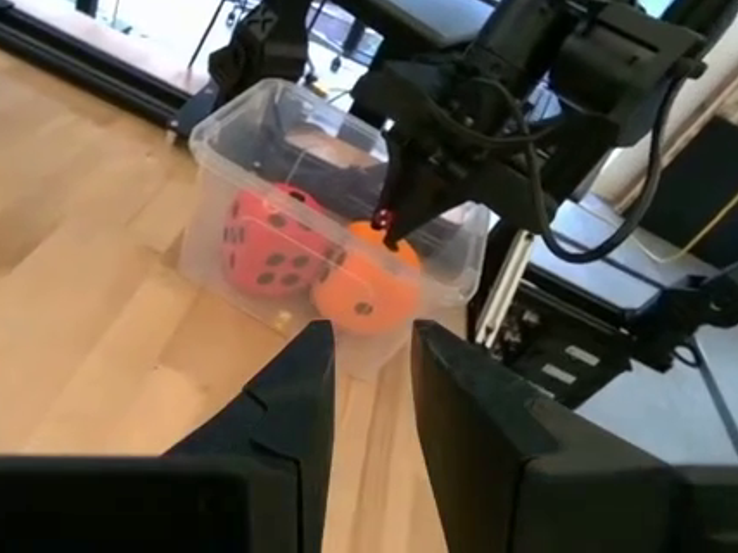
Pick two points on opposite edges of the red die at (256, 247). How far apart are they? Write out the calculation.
Physical size ≈ 8.9 cm
Edge pixels: (225, 228), (312, 282)
Size in the image = √((312 - 225)² + (282 - 228)²) = 102 px
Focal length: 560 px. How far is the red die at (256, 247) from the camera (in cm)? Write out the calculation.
Depth = focal length × physical size / size in the image = 560 × 8.9 / 102 = 48.9 cm
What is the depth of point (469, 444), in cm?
7.4
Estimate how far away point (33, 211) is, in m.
0.516
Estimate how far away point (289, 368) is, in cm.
8.4
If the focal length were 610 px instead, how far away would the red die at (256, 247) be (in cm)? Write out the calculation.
Depth = focal length × physical size / size in the image = 610 × 8.9 / 102 = 53.2 cm
